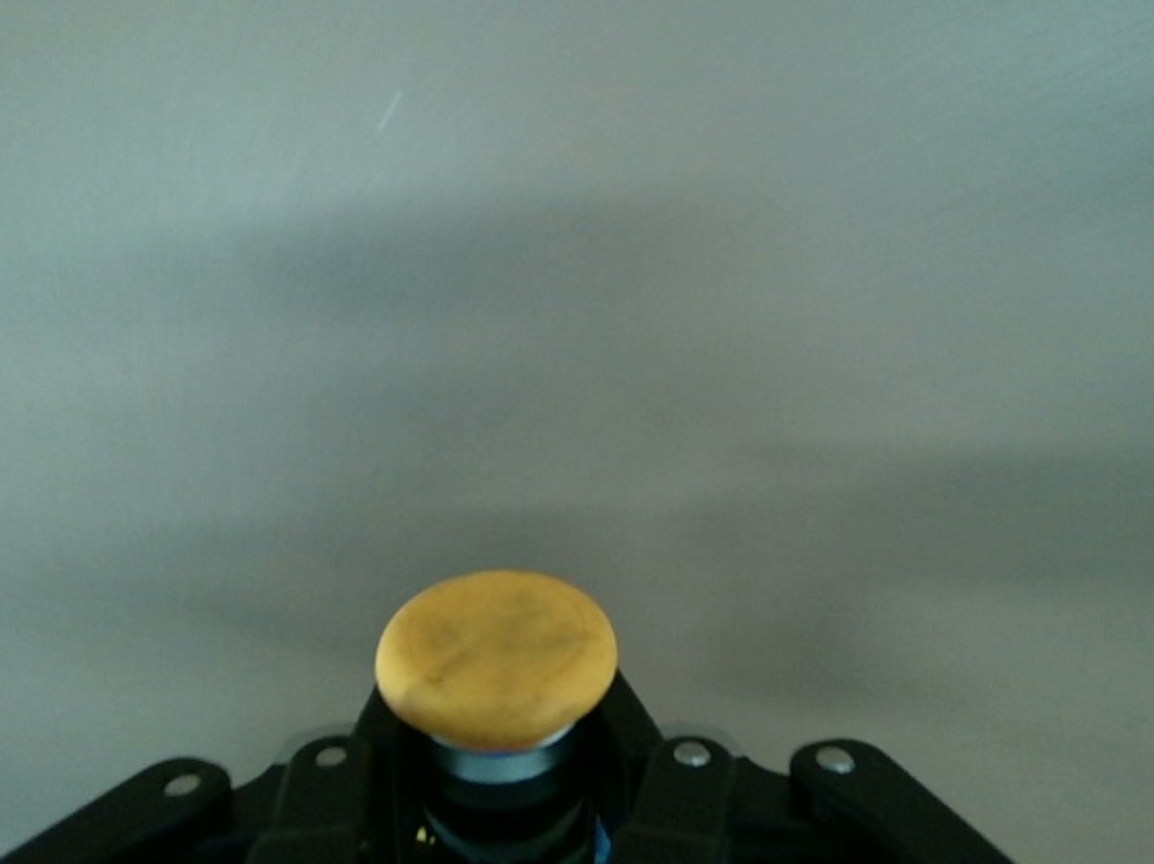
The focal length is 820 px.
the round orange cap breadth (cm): 4
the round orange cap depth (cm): 13
